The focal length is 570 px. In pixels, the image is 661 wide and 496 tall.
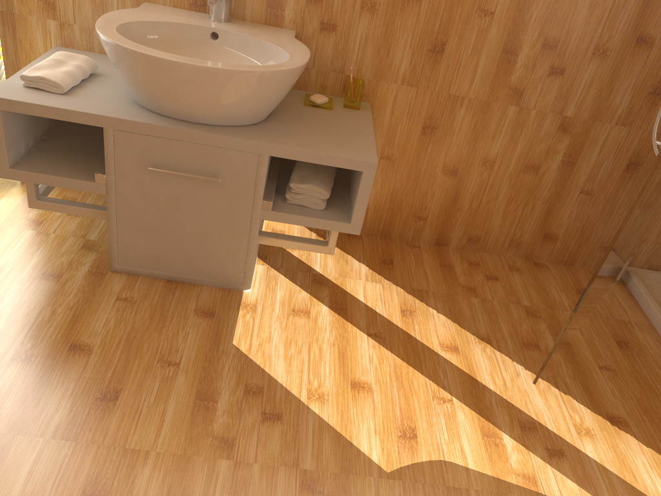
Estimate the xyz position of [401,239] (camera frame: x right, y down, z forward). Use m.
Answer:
(0.31, -0.03, 2.47)

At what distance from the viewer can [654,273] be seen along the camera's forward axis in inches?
99.5

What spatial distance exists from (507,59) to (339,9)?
622 millimetres

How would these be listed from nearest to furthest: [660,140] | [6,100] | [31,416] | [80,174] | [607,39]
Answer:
[31,416] < [6,100] < [80,174] < [607,39] < [660,140]

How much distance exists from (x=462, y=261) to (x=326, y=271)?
0.61m

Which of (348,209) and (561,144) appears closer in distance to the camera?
(348,209)

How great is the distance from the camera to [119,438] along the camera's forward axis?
4.76 ft

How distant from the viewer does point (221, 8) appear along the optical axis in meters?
1.87

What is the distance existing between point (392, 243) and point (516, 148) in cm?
62

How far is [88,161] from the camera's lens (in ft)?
6.10

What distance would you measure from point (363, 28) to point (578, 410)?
1452 millimetres

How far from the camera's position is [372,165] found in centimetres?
172

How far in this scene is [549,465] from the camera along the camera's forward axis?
1627mm

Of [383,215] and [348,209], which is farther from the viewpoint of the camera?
[383,215]

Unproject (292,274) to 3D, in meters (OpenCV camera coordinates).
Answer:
(-0.14, 0.10, 2.13)

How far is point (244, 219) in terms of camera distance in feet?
6.02

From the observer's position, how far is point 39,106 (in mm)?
1626

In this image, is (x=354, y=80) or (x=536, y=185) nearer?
(x=354, y=80)

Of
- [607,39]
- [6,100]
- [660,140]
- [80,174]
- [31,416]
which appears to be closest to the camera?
[31,416]

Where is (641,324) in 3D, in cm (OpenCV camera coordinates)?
(124, 30, 228)

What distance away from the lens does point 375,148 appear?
179 centimetres

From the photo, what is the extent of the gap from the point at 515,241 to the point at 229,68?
1487 millimetres

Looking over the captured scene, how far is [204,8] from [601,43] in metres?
1.37
